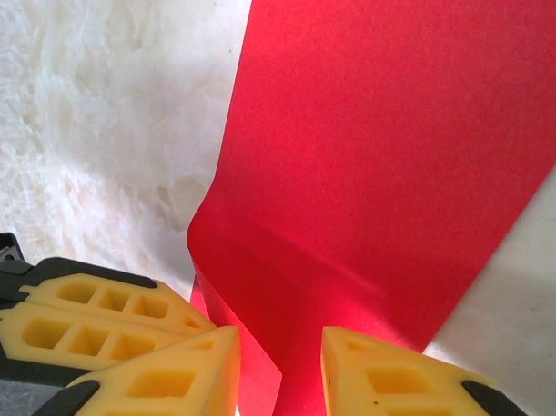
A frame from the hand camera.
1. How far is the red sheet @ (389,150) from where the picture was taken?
3.7 in
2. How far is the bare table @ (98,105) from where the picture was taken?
7.8 in
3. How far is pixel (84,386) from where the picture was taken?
2.5 in
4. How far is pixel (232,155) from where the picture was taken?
5.2 in
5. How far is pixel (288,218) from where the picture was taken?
4.8 in
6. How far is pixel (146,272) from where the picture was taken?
7.8 in
